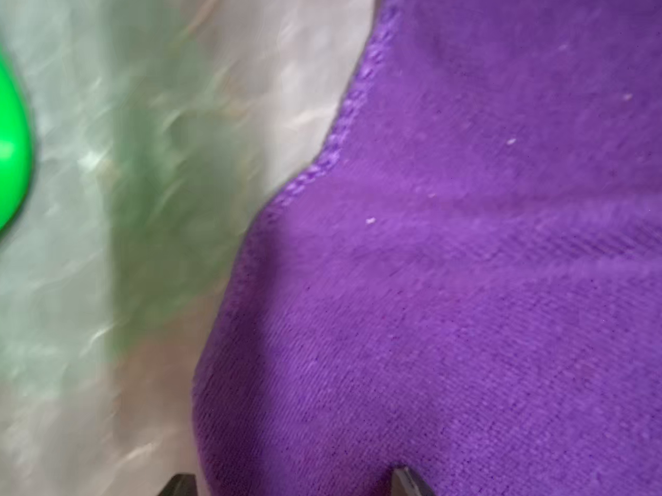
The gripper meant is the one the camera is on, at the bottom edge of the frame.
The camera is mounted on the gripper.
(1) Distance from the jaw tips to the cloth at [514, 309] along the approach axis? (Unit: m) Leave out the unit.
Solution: 0.009
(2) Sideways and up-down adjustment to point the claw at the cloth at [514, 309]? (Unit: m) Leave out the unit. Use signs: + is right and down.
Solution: +0.051, -0.047
